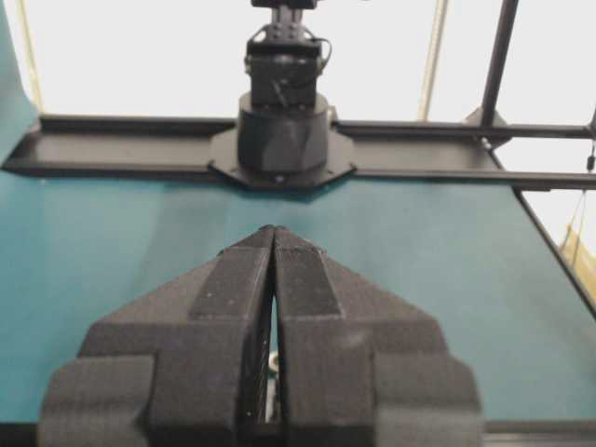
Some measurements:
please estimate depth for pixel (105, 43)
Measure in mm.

1617mm

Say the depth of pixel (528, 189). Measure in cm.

80.1cm

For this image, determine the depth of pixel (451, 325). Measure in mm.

559mm

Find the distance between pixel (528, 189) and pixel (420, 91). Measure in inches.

40.2in

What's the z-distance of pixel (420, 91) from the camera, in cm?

176.1cm

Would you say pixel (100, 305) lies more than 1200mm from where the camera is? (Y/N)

N

